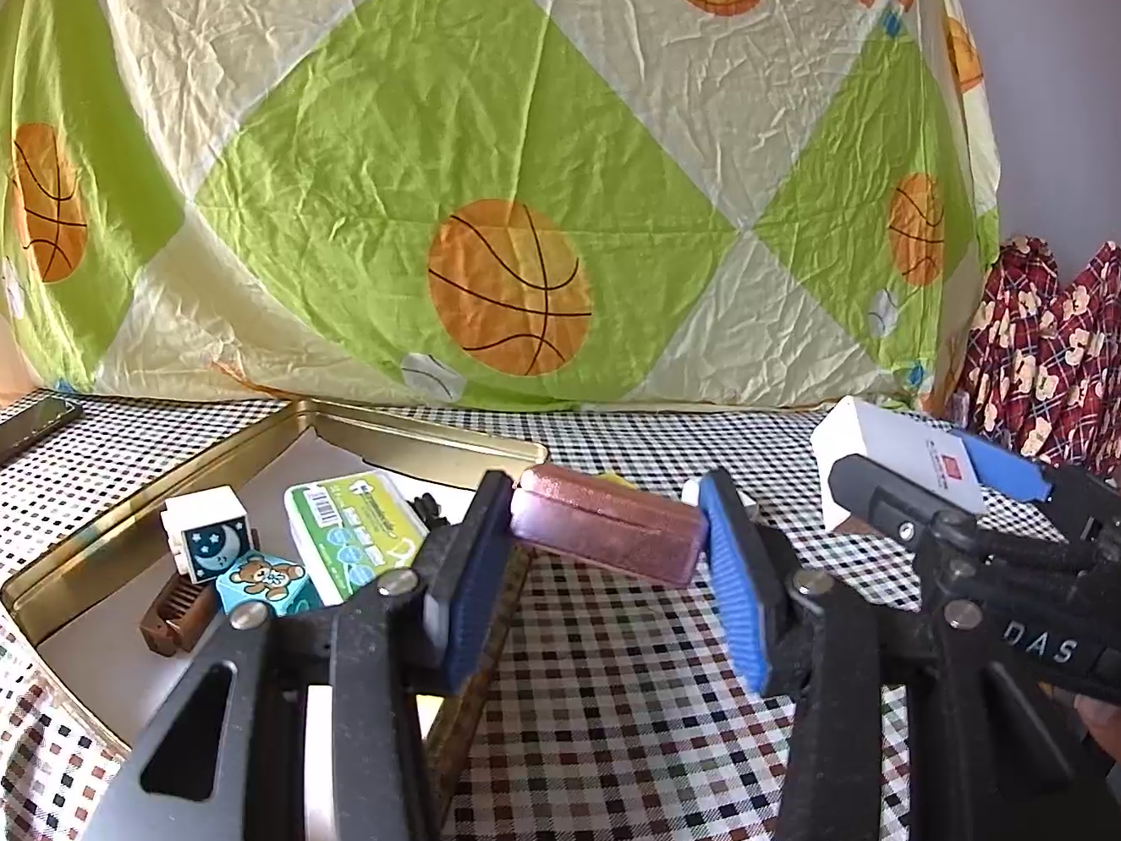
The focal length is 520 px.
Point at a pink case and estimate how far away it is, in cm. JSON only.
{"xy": [595, 520], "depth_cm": 10.0}
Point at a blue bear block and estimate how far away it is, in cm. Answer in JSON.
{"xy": [266, 578], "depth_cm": 17.4}
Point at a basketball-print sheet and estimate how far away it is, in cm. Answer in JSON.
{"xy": [463, 89], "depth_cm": 39.4}
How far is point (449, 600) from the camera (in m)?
0.07
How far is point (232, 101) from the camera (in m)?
0.32
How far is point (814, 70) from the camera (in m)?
0.51
